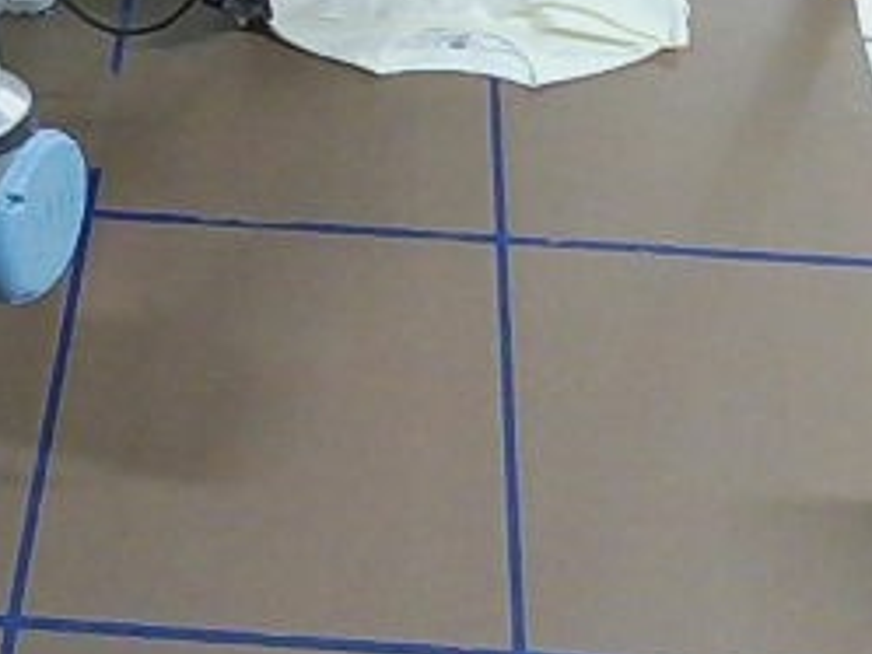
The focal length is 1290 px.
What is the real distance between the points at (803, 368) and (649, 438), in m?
0.165
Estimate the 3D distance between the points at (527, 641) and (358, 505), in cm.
17.1
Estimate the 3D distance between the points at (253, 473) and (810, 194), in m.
0.621
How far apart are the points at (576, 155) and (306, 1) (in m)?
0.343
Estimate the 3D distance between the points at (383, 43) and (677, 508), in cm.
57.0
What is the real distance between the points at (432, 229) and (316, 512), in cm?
31.7
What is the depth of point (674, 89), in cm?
134.9
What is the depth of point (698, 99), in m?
1.341
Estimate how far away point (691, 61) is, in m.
1.367
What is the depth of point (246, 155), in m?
1.287
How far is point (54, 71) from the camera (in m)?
1.356
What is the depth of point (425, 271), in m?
1.216
